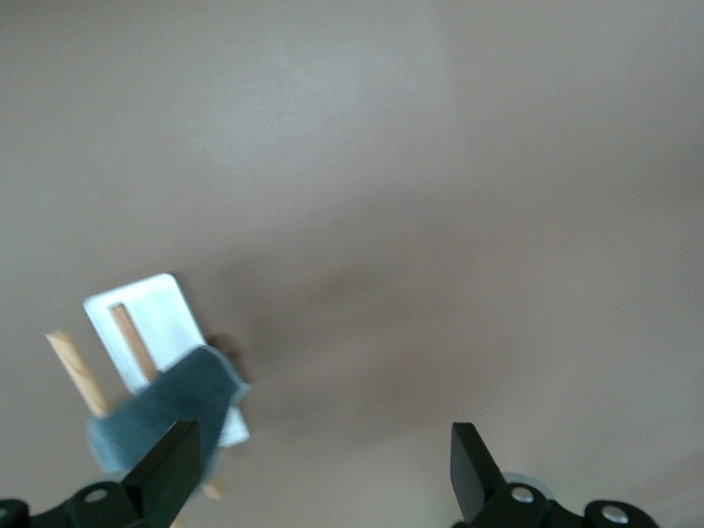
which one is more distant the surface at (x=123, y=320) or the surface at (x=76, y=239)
surface at (x=76, y=239)
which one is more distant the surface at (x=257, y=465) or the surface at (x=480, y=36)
surface at (x=257, y=465)
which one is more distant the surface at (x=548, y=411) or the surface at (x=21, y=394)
surface at (x=548, y=411)
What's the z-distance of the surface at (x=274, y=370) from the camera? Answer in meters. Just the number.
0.546
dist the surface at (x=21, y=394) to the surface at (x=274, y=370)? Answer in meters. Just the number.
0.303
